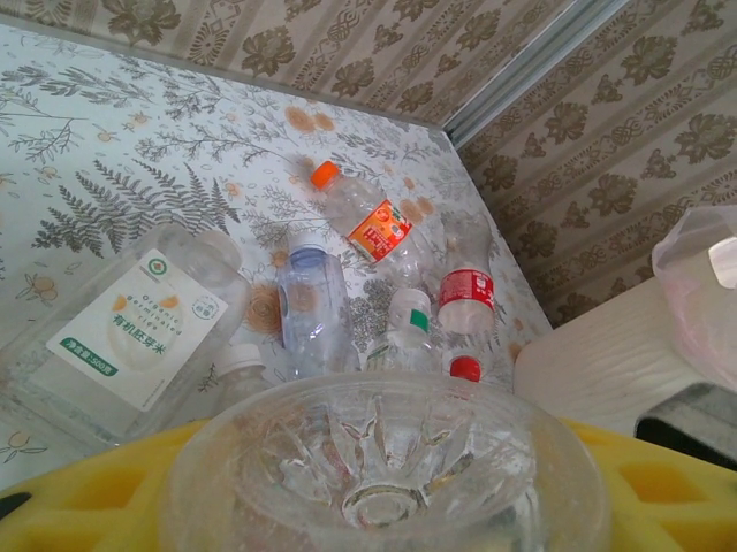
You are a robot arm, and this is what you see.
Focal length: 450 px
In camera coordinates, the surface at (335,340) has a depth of 41 centimeters.
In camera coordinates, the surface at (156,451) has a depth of 8 centimeters.
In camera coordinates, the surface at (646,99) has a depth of 64 centimeters.
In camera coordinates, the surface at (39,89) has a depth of 34 centimeters.
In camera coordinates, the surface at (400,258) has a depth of 51 centimeters.
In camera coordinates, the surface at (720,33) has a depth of 58 centimeters.
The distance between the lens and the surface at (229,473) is 8 centimeters.
